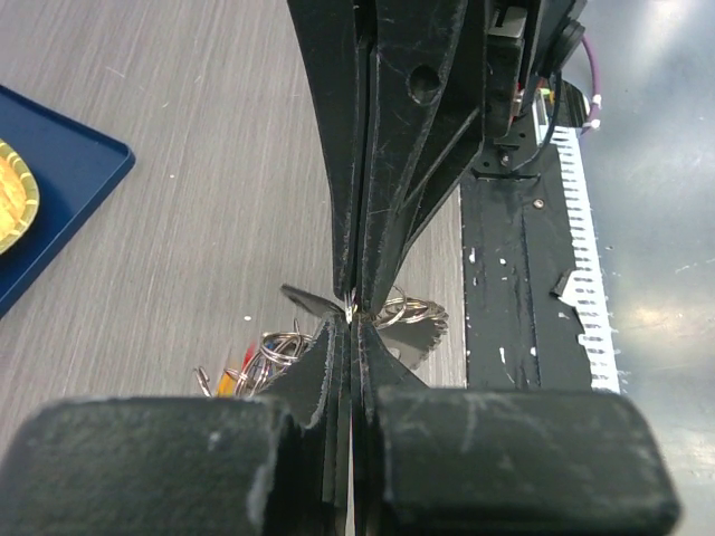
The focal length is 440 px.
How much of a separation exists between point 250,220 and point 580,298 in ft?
1.028

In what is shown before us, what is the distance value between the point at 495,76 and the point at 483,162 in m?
0.321

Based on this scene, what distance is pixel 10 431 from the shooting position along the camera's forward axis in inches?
13.49

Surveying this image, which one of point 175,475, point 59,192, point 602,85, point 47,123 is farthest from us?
point 602,85

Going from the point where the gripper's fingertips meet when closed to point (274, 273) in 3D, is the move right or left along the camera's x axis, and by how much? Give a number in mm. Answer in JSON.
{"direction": "left", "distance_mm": 73}

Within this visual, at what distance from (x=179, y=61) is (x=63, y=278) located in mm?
277

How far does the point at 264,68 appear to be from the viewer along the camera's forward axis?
49.9 centimetres

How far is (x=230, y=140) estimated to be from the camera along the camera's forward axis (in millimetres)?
458

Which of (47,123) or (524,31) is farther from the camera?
(47,123)

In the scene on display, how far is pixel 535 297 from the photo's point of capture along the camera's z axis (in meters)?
0.393

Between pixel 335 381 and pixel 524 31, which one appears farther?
pixel 524 31

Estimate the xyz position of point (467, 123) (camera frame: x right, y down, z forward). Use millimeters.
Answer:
(36, -49, 145)

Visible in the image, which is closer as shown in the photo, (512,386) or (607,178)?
(512,386)

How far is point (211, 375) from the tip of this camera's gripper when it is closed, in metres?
0.255

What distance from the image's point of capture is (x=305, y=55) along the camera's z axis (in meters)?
0.119

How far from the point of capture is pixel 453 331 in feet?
1.254

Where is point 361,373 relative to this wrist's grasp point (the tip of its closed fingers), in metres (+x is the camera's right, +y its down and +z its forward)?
(0.004, 0.004, -0.057)

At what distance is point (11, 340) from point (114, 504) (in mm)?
444

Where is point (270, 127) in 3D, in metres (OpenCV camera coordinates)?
(-0.093, -0.152, 0.465)

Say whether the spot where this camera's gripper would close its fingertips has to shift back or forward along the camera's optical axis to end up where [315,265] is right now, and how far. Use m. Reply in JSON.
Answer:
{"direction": "forward", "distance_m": 0.255}

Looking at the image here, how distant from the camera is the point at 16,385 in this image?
1.170 ft

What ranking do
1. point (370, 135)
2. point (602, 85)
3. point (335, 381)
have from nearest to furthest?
1. point (335, 381)
2. point (370, 135)
3. point (602, 85)

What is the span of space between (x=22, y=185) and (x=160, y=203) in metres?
0.117

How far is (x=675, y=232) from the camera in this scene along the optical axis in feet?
1.384

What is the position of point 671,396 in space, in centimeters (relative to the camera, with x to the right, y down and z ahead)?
(26.1, 10.6, 36.1)

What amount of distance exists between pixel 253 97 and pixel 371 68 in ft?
1.348

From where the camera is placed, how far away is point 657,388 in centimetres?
36.4
